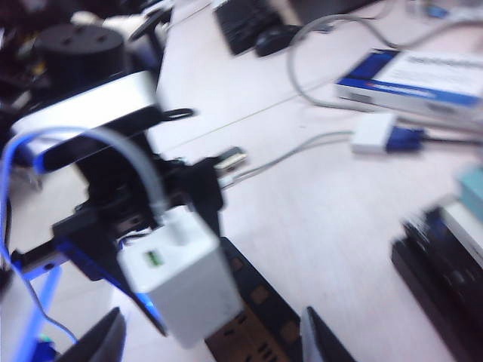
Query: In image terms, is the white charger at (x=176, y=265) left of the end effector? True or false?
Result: true
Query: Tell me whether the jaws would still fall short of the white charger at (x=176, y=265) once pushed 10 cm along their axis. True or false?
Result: false
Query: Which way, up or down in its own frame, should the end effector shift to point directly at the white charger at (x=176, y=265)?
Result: down
